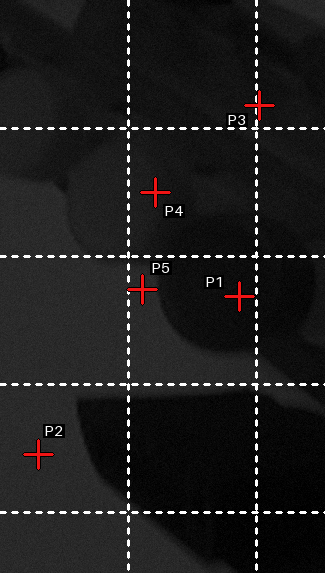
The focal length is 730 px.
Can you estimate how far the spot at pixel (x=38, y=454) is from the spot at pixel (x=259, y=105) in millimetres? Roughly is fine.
172 millimetres
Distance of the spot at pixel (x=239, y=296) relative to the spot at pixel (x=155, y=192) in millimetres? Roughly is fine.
26 millimetres
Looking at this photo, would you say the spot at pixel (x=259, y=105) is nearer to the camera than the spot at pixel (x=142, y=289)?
yes
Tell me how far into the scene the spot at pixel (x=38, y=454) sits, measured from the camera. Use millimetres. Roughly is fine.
309 millimetres
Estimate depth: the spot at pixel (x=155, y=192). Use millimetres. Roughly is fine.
119 millimetres
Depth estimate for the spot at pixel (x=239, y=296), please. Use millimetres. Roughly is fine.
102 millimetres
